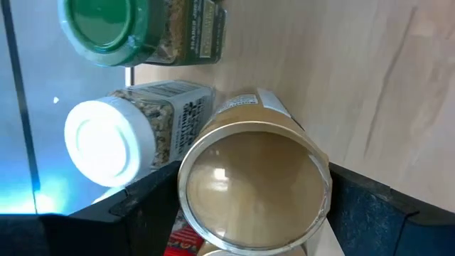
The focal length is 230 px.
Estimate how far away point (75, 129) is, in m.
0.103
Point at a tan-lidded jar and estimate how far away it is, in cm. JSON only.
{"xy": [252, 180], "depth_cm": 8.8}
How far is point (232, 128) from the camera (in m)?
0.082
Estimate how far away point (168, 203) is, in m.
0.085
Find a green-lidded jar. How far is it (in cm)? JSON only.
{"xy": [100, 29], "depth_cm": 9.0}
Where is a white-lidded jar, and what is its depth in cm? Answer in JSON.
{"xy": [103, 145], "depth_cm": 10.1}
